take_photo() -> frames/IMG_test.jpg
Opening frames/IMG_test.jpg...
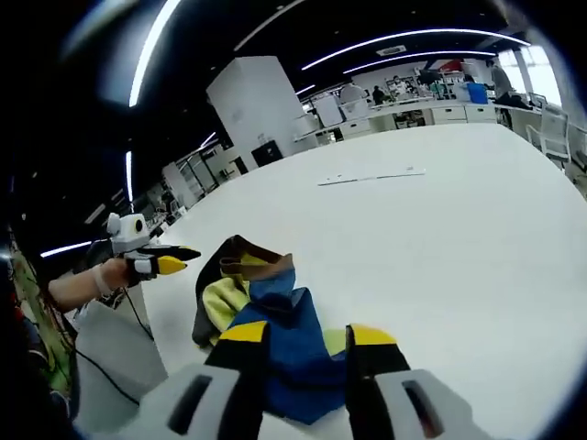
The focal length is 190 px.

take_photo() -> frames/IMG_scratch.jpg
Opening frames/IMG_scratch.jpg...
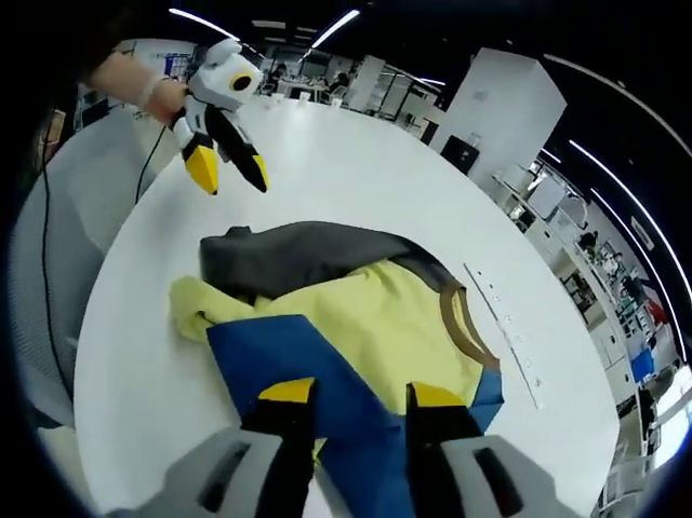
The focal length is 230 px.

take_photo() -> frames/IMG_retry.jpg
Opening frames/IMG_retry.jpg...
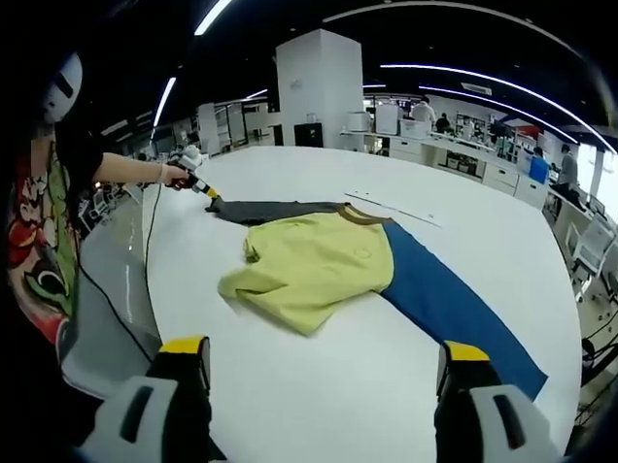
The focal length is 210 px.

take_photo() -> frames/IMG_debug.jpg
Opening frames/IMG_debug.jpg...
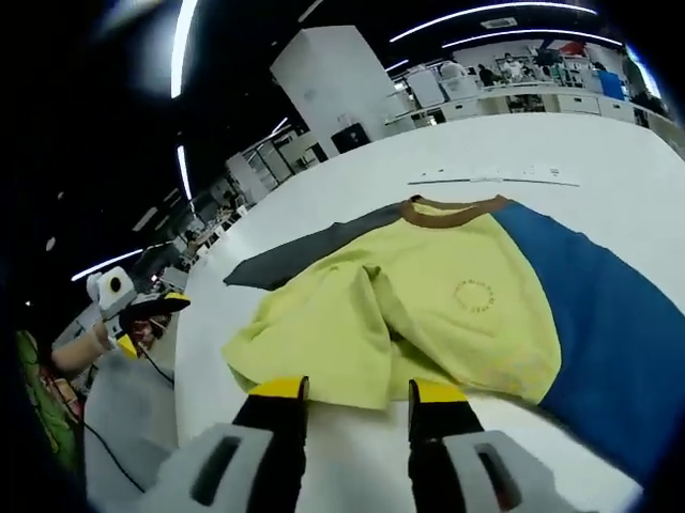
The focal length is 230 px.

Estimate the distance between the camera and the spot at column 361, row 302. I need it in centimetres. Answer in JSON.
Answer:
{"value_cm": 15.6}
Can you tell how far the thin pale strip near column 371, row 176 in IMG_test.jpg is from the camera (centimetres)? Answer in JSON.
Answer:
{"value_cm": 44.9}
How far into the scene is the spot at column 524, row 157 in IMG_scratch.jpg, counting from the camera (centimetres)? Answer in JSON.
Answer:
{"value_cm": 210.8}
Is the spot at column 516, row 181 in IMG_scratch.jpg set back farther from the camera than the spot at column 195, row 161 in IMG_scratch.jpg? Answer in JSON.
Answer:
{"value": true}
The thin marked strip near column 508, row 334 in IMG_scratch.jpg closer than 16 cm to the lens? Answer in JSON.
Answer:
{"value": false}
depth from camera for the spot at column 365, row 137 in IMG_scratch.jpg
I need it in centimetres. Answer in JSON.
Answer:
{"value_cm": 81.3}
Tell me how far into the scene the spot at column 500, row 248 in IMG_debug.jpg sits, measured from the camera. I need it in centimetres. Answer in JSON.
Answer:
{"value_cm": 16.1}
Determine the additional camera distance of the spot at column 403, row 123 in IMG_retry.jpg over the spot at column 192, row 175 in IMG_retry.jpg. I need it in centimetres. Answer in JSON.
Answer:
{"value_cm": 142.4}
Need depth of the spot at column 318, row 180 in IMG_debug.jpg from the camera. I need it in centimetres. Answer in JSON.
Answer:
{"value_cm": 87.7}
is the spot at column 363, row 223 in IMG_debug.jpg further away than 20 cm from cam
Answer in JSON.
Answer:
{"value": true}
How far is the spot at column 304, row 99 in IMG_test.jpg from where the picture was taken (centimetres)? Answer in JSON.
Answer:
{"value_cm": 482.6}
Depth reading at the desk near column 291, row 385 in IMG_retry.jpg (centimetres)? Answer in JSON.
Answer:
{"value_cm": 17.6}
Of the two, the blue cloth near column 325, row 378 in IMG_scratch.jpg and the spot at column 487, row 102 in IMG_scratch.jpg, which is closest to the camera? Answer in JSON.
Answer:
{"value": "blue cloth near column 325, row 378 in IMG_scratch.jpg"}
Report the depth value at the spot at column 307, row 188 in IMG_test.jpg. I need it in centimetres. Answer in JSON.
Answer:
{"value_cm": 57.2}
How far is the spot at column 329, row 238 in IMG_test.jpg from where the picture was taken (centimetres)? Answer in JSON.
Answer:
{"value_cm": 31.8}
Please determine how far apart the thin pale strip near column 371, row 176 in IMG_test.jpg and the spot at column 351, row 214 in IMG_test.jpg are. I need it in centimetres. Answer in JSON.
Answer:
{"value_cm": 16.7}
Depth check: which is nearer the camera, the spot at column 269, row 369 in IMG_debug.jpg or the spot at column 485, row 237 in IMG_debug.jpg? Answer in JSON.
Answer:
{"value": "spot at column 269, row 369 in IMG_debug.jpg"}
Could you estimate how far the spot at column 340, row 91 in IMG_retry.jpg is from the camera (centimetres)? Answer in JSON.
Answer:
{"value_cm": 254.0}
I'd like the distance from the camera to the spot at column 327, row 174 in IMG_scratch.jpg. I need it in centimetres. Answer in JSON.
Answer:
{"value_cm": 44.0}
